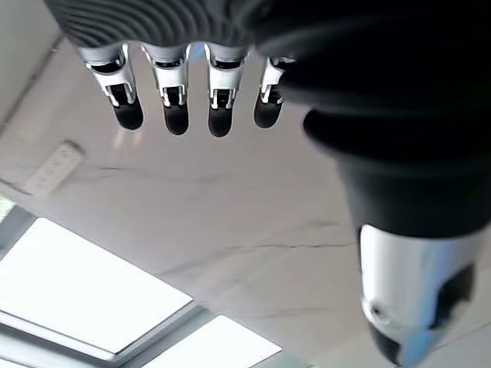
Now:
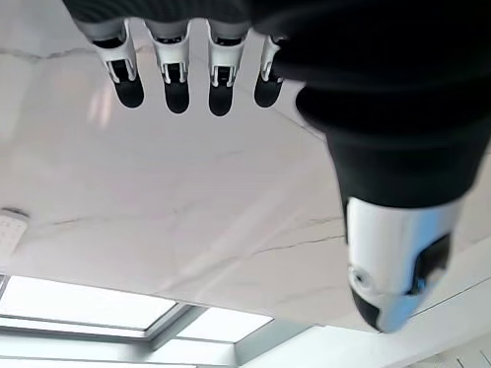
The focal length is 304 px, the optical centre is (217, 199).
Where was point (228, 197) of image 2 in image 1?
[253, 178]
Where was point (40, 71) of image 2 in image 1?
hidden
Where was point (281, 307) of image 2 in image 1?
[270, 324]
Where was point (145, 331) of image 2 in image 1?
[115, 355]
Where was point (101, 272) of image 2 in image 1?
[119, 235]
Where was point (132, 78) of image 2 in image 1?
on the gripper
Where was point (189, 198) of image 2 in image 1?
[221, 171]
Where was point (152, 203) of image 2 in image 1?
[189, 168]
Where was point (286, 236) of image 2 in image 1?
[292, 234]
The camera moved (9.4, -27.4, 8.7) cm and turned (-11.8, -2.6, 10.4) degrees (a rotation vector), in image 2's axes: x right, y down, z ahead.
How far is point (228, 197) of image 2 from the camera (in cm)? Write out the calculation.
Match in image 1: (253, 178)
Lens distortion: small
Without the rotation = (253, 178) rotated by (11.8, 2.6, -10.4) degrees = (258, 105)
Disparity in y = 105 - 197 = -92 px
Pixels from centre = 105 - 199 = -94 px
Depth = (focal length * move down - pixels from centre * move ahead) / disparity = (304 * (-27.4) - (-94) * 8.7) / (-92) = (-8329.6 - (-817.8)) / (-92) = -7511.8 / (-92) = 81.7 cm
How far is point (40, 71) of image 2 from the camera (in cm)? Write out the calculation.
Match in image 1: hidden, so can't triangulate
Depth ~ 52.9 cm
